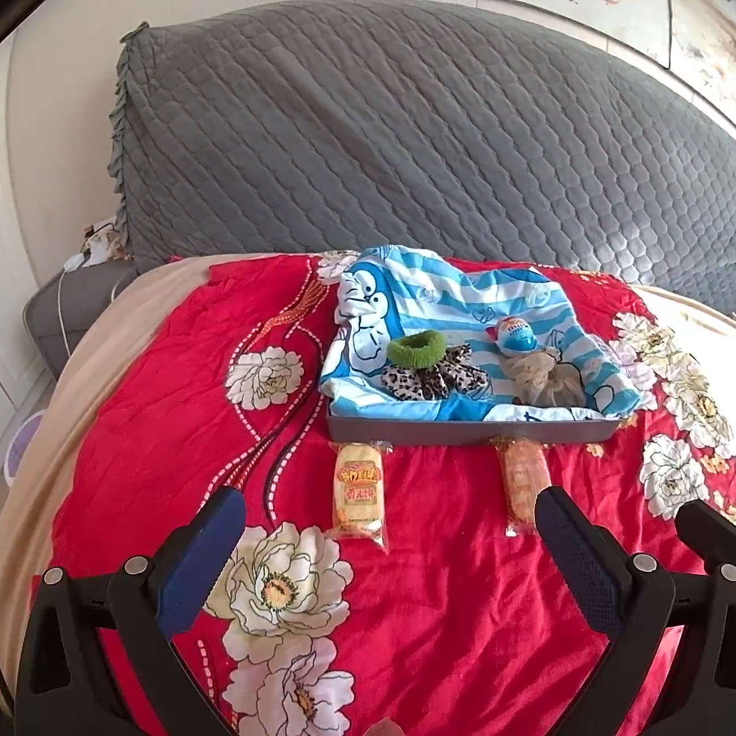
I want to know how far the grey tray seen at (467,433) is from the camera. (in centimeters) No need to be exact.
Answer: 32 cm
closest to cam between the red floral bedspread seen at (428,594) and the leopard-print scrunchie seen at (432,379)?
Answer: the red floral bedspread
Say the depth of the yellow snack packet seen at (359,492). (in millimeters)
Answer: 269 mm
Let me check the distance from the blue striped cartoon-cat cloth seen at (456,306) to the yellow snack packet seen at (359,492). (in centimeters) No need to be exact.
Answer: 29 cm
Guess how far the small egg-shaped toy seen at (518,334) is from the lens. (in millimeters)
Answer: 381 mm
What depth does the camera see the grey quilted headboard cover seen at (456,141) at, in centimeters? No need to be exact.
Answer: 54 cm
